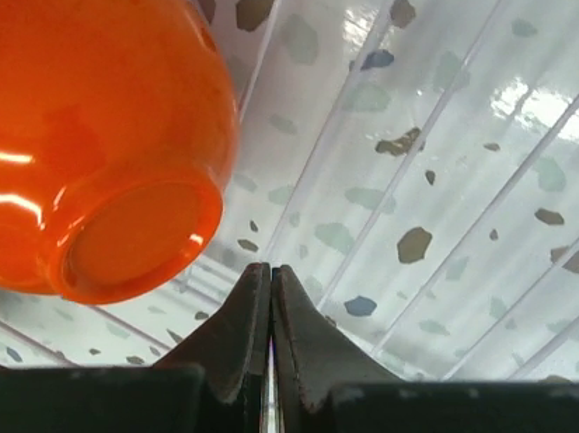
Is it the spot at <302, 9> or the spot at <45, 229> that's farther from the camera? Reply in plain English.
The spot at <302, 9> is the farther one.
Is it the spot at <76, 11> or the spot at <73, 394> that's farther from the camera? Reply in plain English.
The spot at <76, 11> is the farther one.
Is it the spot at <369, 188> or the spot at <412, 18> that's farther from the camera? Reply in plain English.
The spot at <369, 188> is the farther one.
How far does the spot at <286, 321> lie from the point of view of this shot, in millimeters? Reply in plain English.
I'd say 101 millimetres.
